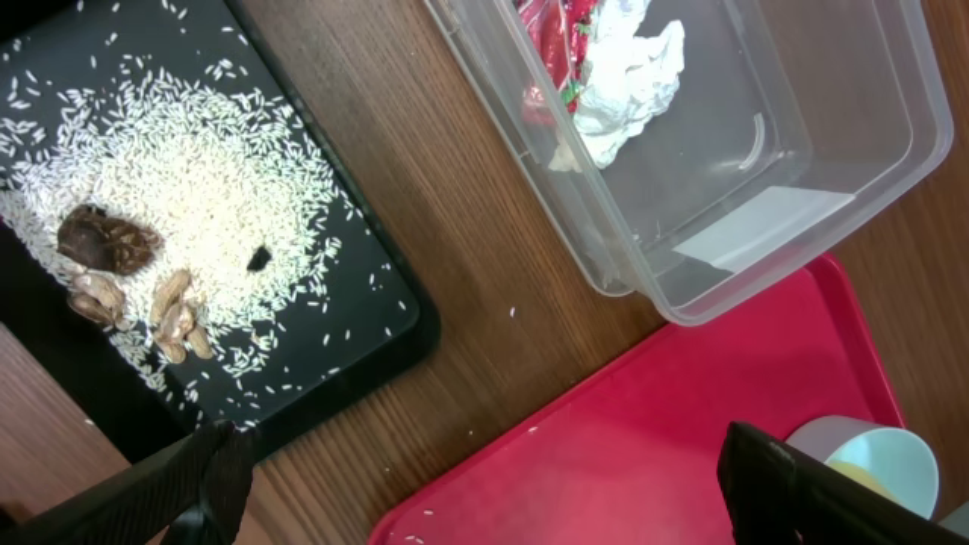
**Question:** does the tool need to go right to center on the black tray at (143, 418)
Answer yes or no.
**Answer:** No.

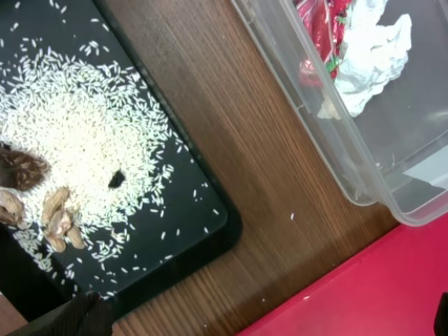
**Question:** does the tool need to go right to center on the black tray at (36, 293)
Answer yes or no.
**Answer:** No.

